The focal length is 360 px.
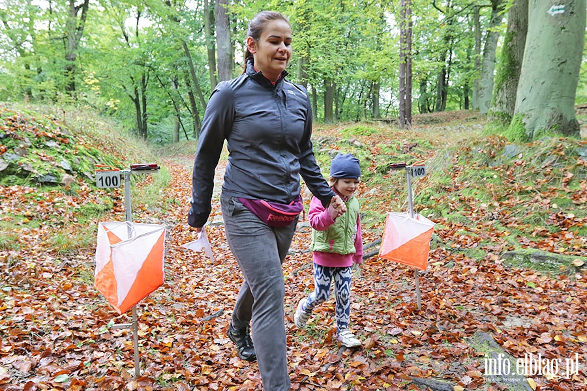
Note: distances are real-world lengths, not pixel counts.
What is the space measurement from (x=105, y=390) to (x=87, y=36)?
1794cm

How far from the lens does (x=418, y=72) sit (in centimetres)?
1808

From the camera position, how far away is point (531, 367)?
2717mm

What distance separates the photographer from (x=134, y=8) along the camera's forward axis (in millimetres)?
20234

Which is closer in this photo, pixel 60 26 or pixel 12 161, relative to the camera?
pixel 12 161

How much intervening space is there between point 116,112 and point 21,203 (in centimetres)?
2204

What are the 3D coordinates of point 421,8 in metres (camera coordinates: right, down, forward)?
(4.83, -7.11, 13.70)

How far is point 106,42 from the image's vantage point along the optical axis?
19078 millimetres

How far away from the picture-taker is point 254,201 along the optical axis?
7.42ft

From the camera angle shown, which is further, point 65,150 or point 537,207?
point 65,150

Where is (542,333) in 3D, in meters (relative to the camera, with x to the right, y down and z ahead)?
(2.15, 1.19, 3.11)

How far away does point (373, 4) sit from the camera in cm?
1291

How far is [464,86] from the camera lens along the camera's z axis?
29.7 metres

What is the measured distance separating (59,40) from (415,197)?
15.9 metres

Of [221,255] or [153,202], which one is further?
[153,202]

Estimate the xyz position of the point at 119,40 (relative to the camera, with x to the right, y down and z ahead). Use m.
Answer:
(-9.92, -8.85, 20.55)

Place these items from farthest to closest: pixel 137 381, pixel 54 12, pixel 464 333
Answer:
1. pixel 54 12
2. pixel 464 333
3. pixel 137 381

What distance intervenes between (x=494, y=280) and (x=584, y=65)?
15.1 m

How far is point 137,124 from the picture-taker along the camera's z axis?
24.4 metres

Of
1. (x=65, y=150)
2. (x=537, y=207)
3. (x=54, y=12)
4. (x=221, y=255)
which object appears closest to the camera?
(x=537, y=207)

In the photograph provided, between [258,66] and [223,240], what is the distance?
16.6ft

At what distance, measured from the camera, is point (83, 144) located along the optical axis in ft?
27.0

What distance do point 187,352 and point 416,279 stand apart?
2323 mm
